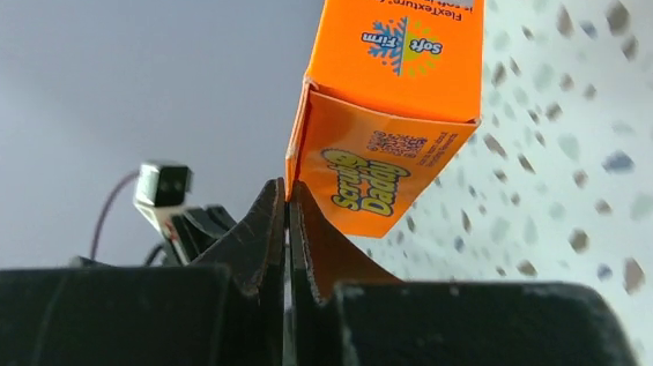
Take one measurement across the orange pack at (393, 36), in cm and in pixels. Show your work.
Actual size ≈ 3.9 cm
Endpoints: (321, 20), (481, 57)
Size in the image = √((481 − 321)² + (57 − 20)²) = 164 px
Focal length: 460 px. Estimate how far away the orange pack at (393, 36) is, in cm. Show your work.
Depth = focal length × actual size / size in the image = 460 × 3.9 / 164 = 10.9 cm
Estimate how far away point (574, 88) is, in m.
0.305
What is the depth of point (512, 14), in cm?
36.5
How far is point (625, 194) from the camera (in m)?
0.269
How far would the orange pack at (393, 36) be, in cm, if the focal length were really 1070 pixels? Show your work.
Depth = focal length × actual size / size in the image = 1070 × 3.9 / 164 = 25.4 cm
